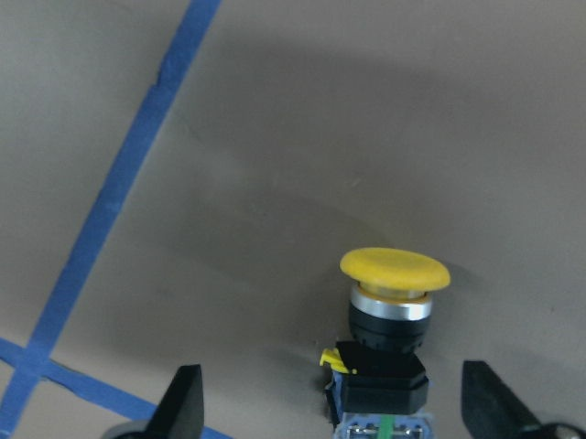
how far r the fingers from the yellow-capped button at (x=381, y=269)
Give it in cm. Return JSON. Answer: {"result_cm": 4.9}
